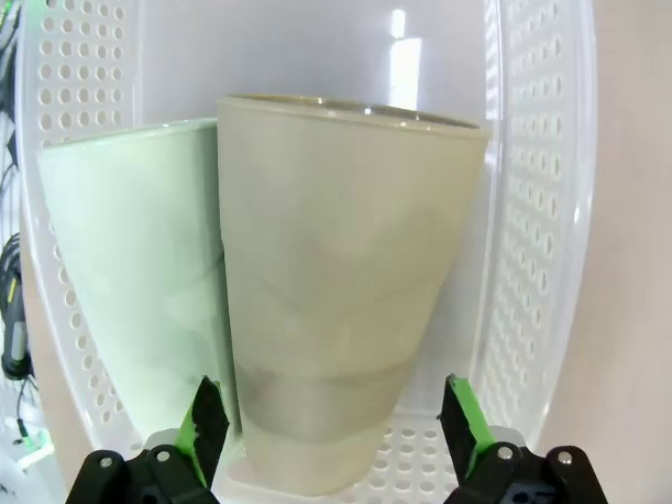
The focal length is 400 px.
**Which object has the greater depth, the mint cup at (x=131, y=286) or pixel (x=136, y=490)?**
the mint cup at (x=131, y=286)

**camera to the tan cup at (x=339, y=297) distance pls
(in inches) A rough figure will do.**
4 inches

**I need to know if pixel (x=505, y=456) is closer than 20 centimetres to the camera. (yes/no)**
yes

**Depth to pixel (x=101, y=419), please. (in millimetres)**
178 millimetres

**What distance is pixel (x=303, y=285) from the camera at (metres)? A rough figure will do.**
0.11 metres

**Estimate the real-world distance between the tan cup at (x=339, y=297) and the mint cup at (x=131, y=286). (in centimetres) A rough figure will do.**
7 centimetres

